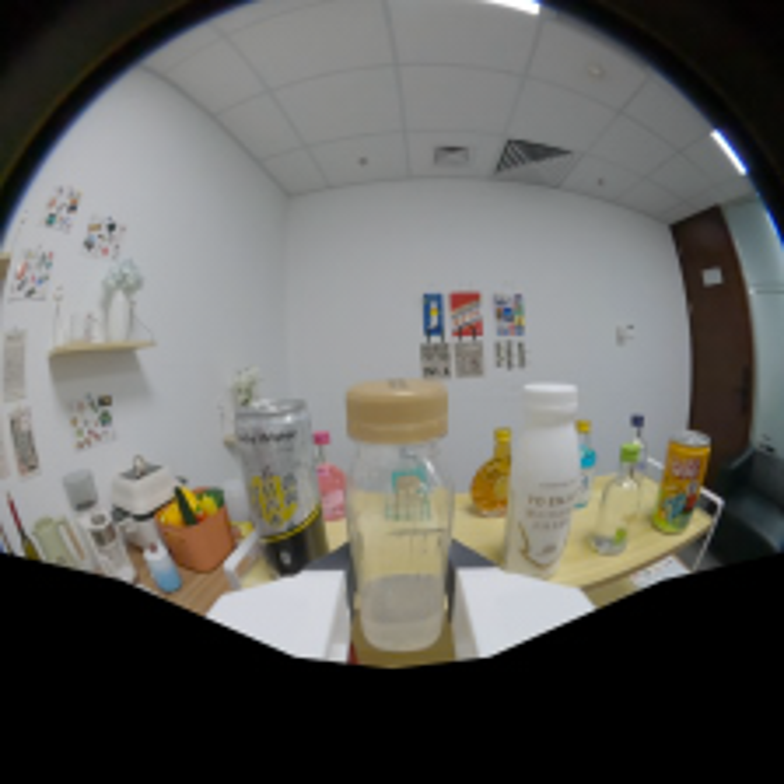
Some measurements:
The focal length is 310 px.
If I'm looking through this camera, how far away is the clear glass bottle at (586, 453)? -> Depth: 27.6 cm.
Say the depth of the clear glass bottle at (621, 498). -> It's roughly 18.1 cm from the lens.
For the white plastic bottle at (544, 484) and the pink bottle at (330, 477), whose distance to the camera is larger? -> That would be the pink bottle.
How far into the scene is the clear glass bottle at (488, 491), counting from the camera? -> Estimated at 29.4 cm.
